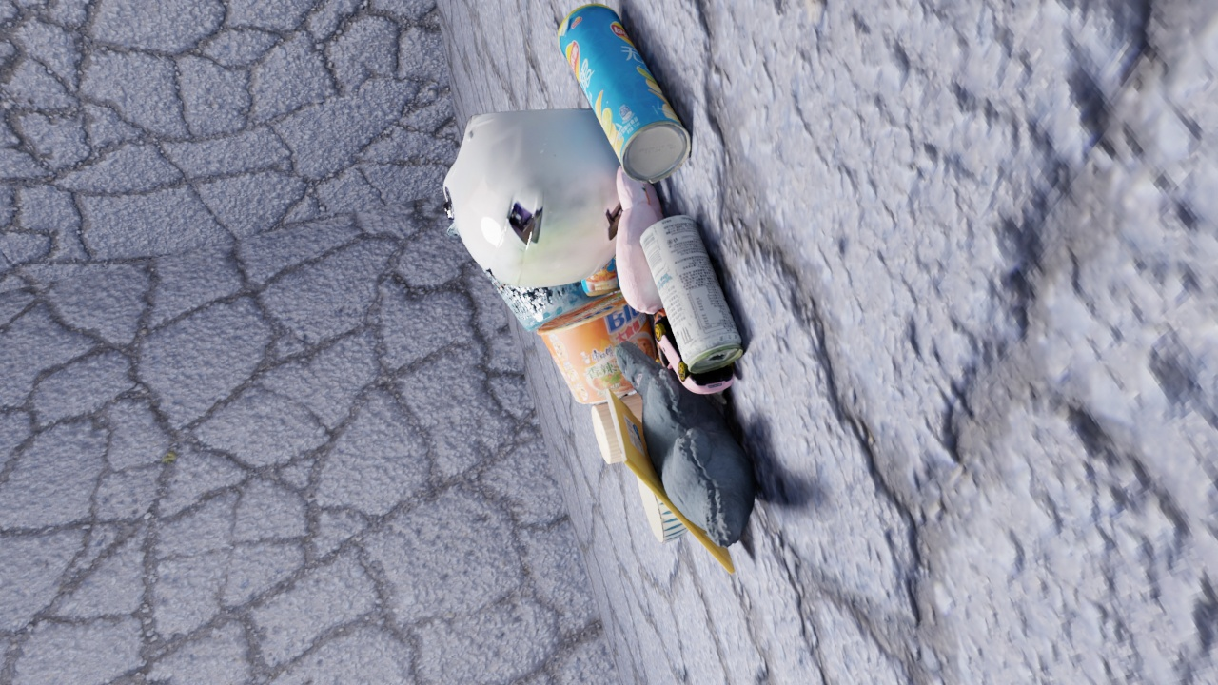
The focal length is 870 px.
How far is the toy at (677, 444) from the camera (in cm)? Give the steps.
Opposite edges: (625, 341), (737, 541)
Actual size ≈ 23.5 cm
Apparent size = √((737 − 625)² + (541 − 341)²) = 229 px
Distance from the camera = focal length × actual size / apparent size = 870 × 23.5 / 229 = 89.3 cm
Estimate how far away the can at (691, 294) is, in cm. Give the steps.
Opposite edges: (664, 218), (720, 368)
Actual size ≈ 15.4 cm
Apparent size = √((720 − 664)² + (368 − 218)²) = 160 px
Distance from the camera = focal length × actual size / apparent size = 870 × 15.4 / 160 = 83.7 cm
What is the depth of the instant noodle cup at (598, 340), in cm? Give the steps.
Opposite edges: (553, 361), (648, 316)
Actual size ≈ 13.8 cm
Apparent size = √((648 − 553)² + (361 − 316)²) = 105 px
Distance from the camera = focal length × actual size / apparent size = 870 × 13.8 / 105 = 114.3 cm
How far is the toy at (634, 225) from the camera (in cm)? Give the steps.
Opposite edges: (639, 181), (639, 311)
Actual size ≈ 14.0 cm
Apparent size = 311 − 181 = 130 px
Distance from the camera = focal length × actual size / apparent size = 870 × 14.0 / 130 = 93.7 cm
